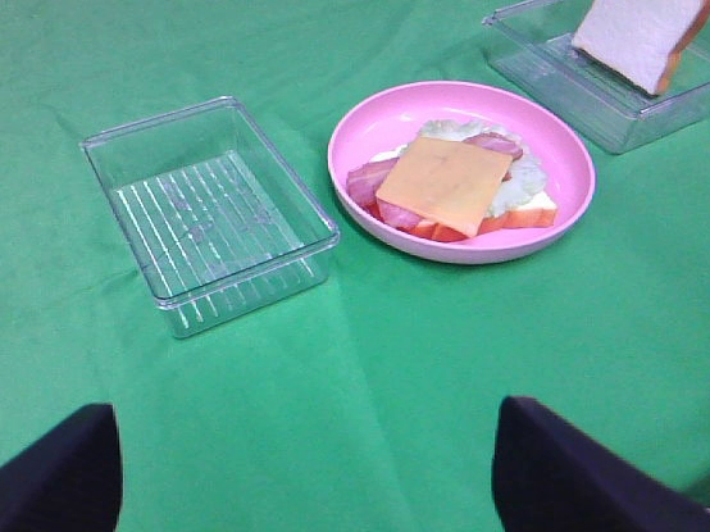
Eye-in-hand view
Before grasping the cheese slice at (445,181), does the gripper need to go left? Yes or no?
no
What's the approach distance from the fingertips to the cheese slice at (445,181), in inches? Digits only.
15
